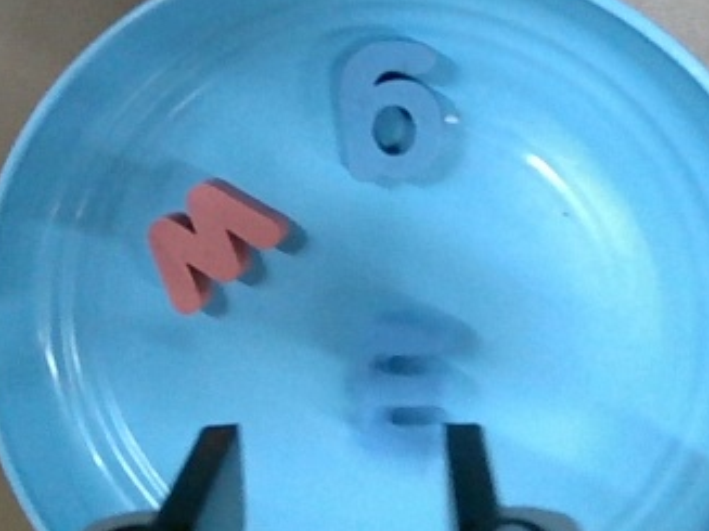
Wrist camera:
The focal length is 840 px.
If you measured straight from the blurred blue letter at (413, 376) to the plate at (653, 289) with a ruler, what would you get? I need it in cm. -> 6.4
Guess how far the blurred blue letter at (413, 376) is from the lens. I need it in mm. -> 213
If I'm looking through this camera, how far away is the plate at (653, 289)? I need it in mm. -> 203
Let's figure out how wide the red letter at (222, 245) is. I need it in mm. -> 21
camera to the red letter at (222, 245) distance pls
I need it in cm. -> 20.5
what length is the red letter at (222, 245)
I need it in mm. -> 32
